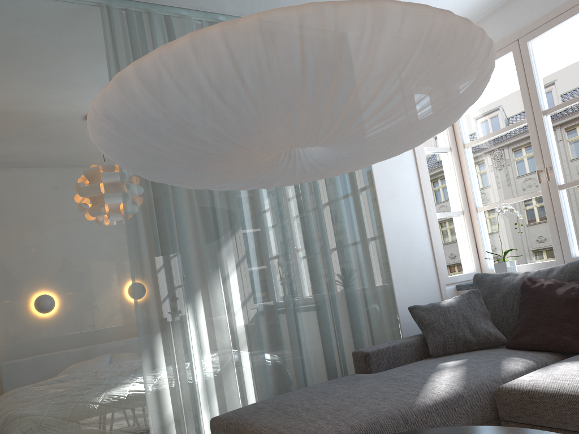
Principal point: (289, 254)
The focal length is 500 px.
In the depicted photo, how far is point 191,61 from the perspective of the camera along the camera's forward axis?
1258 mm

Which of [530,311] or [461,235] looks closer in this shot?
[530,311]

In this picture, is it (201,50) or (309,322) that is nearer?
(201,50)

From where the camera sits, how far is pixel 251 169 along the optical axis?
191 centimetres

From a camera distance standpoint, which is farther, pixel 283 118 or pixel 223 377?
pixel 223 377

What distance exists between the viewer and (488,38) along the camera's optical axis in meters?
1.50

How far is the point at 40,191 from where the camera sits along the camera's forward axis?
2.51 metres

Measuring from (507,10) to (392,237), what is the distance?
6.03 feet

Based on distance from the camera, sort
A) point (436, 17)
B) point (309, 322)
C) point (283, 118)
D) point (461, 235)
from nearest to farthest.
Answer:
point (436, 17), point (283, 118), point (309, 322), point (461, 235)

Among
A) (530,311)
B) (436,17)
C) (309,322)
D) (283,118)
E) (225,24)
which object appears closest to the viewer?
(225,24)

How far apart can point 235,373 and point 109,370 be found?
2.28ft

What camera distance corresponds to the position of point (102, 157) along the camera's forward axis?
269cm

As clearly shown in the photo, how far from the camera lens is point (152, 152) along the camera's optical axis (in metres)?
1.64

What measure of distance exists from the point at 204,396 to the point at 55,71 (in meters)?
1.92

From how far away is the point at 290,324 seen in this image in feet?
10.2

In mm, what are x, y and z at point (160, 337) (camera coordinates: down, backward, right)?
(446, -2699, -694)

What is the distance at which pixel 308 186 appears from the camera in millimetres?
3326

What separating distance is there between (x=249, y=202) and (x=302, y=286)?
63 cm

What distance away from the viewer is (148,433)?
2594 mm

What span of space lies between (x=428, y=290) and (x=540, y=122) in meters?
1.41

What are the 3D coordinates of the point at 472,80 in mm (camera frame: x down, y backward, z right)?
(-558, -1602, 588)

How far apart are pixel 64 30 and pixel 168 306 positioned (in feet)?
5.21

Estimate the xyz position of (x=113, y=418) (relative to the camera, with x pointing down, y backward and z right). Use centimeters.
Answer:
(83, -252, -89)
